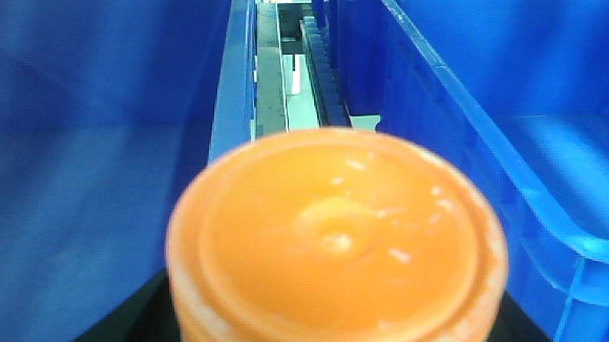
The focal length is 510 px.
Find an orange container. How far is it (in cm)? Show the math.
Location: (336, 258)
Edge pixels: (170, 277), (505, 277)
Span in the image = 505 - 170 = 335 px
Real span: about 5.1 cm
Depth = focal length * real span / span in the image = 510 * 5.1 / 335 = 7.8 cm
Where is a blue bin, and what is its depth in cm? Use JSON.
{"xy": [532, 88], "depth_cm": 63.6}
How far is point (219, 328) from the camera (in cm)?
7.1
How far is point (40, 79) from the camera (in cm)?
57.0
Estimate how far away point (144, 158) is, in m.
0.559
